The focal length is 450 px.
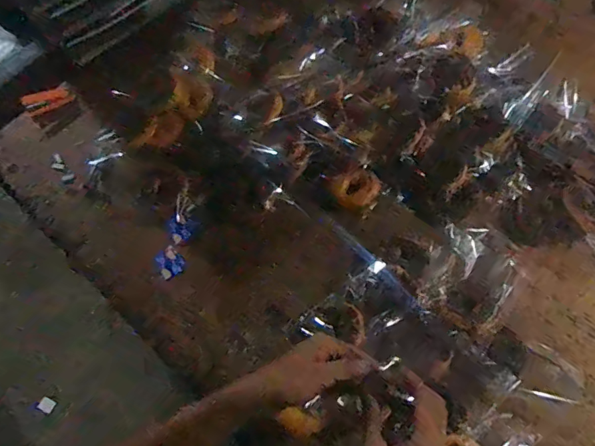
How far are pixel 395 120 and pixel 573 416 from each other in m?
0.546

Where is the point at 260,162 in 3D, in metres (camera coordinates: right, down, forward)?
(-0.066, -0.108, 0.795)

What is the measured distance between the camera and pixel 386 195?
2.635ft

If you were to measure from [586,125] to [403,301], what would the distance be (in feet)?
1.472

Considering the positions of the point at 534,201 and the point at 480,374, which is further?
the point at 534,201

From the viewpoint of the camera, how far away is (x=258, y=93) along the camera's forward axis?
2.701ft

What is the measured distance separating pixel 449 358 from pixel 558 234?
28.9cm

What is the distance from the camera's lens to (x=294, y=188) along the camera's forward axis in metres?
0.803

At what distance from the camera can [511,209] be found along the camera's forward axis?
77.1 cm

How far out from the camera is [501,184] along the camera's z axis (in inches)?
30.92

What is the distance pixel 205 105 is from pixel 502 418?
2.420ft

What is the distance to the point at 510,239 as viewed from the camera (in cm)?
75.2

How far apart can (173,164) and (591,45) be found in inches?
34.84

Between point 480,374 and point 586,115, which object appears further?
point 586,115

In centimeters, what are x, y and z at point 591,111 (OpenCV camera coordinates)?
(51.0, -19.3, 77.6)

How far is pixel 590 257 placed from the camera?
0.729 meters

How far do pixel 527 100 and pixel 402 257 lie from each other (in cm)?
37.7

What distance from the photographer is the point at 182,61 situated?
0.902 m

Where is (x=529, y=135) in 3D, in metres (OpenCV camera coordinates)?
(0.412, -0.155, 0.794)

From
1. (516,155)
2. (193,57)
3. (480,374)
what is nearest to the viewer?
(480,374)

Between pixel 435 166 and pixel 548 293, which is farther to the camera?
pixel 435 166

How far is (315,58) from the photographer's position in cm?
79.7

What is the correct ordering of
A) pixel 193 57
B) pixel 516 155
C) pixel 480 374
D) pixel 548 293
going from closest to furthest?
pixel 480 374
pixel 548 293
pixel 516 155
pixel 193 57
